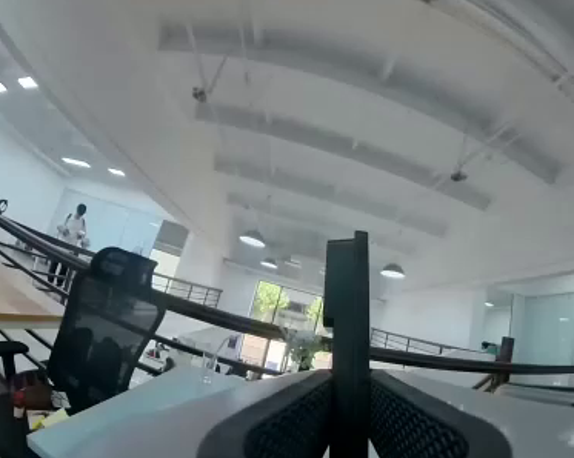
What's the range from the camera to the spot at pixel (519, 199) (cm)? 269.2 cm
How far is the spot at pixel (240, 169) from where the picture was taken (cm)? 544.8 cm
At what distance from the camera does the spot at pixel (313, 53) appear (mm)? 2405 mm
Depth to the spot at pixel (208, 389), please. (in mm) 804 mm
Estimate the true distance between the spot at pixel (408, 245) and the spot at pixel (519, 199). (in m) 3.225 m
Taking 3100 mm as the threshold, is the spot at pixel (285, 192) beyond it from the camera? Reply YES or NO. YES
